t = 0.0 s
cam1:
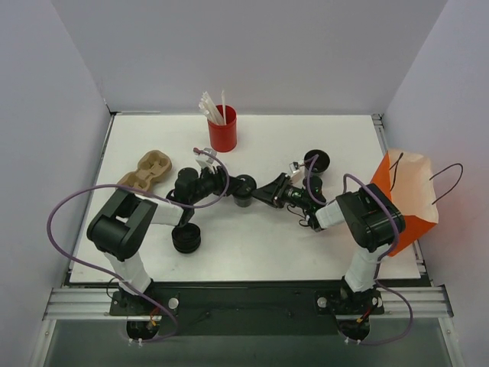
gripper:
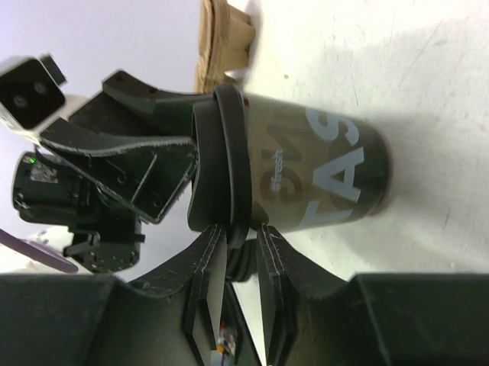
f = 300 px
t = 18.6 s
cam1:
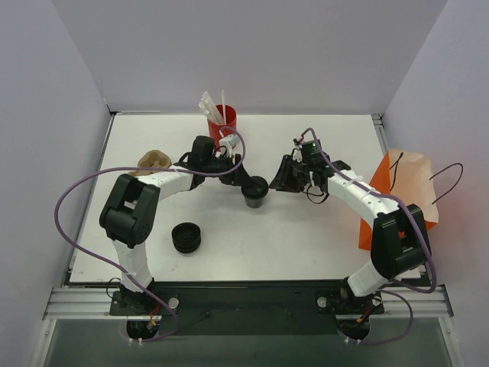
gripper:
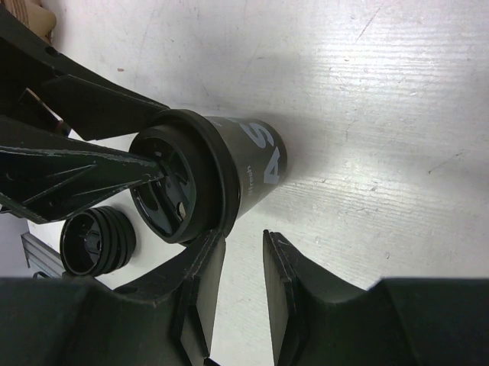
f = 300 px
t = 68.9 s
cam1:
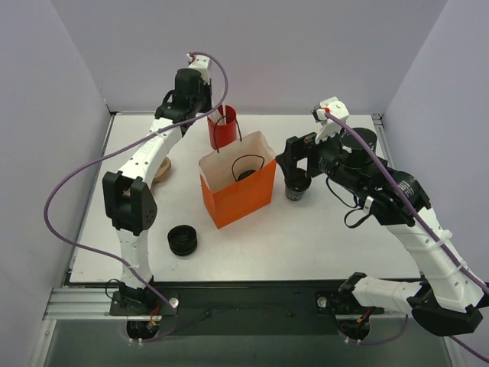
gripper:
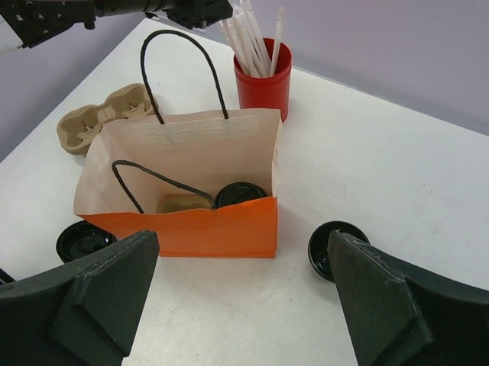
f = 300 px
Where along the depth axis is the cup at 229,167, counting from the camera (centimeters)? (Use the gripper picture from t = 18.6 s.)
15.7 centimeters
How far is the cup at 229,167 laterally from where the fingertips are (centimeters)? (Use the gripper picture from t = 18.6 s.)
left by 0.4 centimeters
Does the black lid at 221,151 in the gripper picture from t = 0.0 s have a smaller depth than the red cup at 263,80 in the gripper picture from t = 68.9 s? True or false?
true
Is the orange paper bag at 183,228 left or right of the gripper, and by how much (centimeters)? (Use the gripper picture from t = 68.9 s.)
left by 6.6 centimeters
